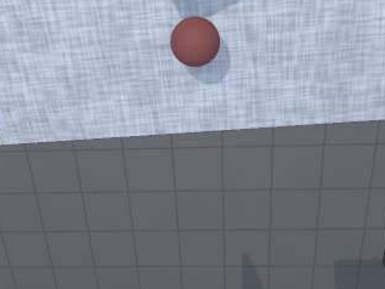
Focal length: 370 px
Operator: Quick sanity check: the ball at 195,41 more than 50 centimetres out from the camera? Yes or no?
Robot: no
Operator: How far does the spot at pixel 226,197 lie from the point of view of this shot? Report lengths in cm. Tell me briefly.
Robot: The camera is separated from the spot at pixel 226,197 by 40.3 centimetres.
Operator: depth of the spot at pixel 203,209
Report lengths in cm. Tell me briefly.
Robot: The distance between the lens and the spot at pixel 203,209 is 41.1 centimetres.
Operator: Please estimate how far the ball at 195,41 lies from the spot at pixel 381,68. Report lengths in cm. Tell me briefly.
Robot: The ball at 195,41 and the spot at pixel 381,68 are 17.8 centimetres apart.
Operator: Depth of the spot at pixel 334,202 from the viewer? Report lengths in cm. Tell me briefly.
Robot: The estimated depth of the spot at pixel 334,202 from the camera is 39.8 centimetres.
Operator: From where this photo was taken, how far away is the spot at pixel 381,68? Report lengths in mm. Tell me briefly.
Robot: The spot at pixel 381,68 has a depth from the camera of 332 millimetres.
